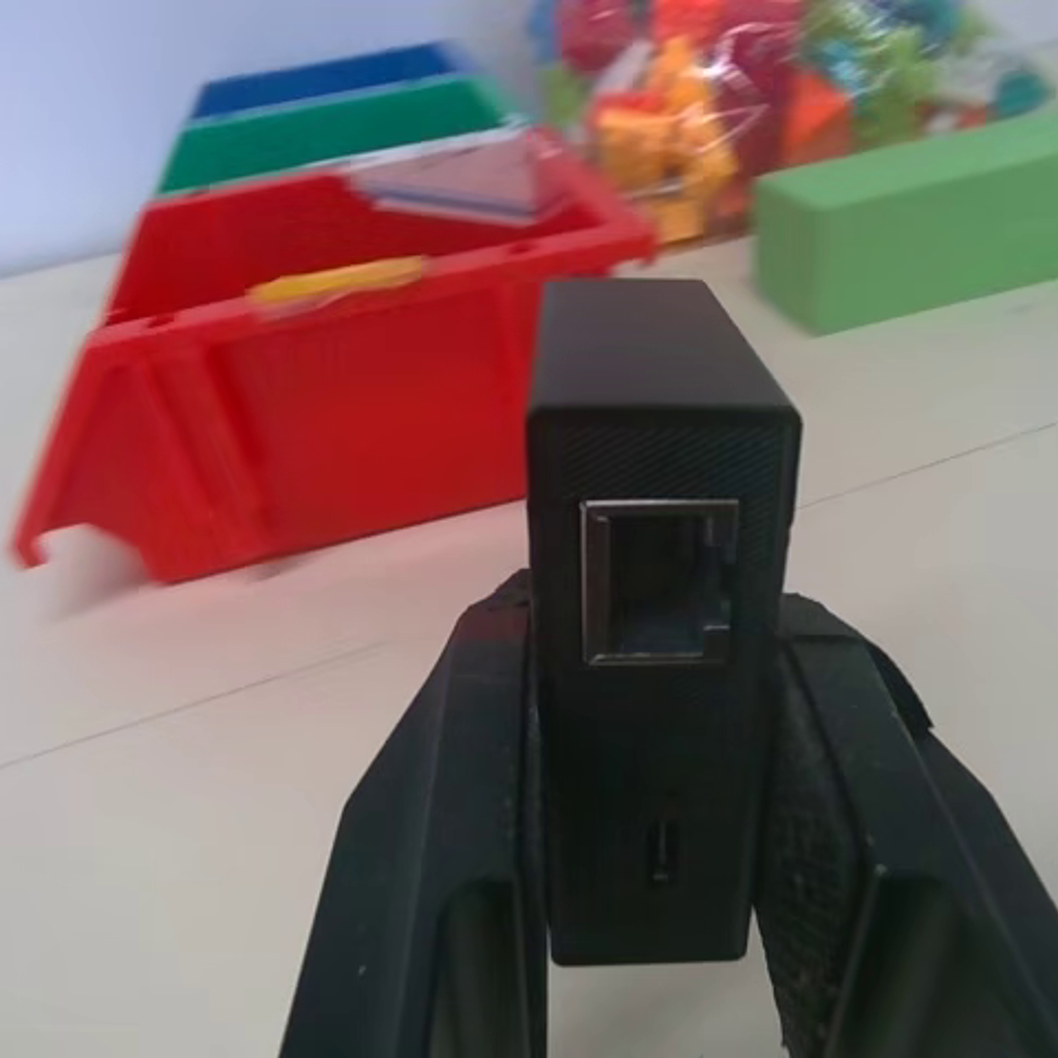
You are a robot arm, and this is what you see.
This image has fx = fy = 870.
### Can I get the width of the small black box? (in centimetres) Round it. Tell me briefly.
Around 2 centimeters, I'd say.

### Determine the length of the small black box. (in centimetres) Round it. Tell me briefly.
Looks like 7 centimeters.

